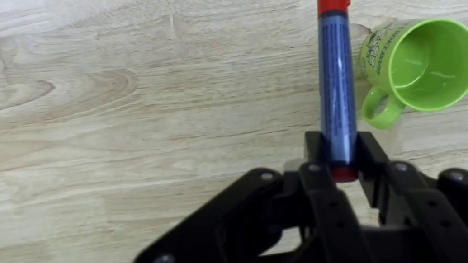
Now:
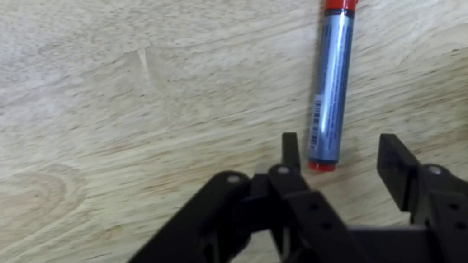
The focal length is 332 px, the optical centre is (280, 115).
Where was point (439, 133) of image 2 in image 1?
hidden
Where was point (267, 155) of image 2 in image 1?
[232, 80]
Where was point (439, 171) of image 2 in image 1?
on the gripper
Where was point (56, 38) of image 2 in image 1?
[127, 3]
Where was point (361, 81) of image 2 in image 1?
[285, 47]
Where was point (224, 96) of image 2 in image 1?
[211, 45]
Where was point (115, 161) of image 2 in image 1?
[153, 71]
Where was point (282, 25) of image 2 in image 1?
[246, 11]
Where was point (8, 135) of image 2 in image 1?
[101, 50]
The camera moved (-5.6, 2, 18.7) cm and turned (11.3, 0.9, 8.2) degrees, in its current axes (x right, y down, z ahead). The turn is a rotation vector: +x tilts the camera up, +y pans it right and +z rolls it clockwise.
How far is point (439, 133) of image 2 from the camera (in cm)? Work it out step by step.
In image 1: hidden, so can't triangulate
Depth ≈ 21.4 cm
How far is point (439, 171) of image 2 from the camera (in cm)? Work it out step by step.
In image 1: it moves with the camera, so can't triangulate
Depth ≈ 12.5 cm
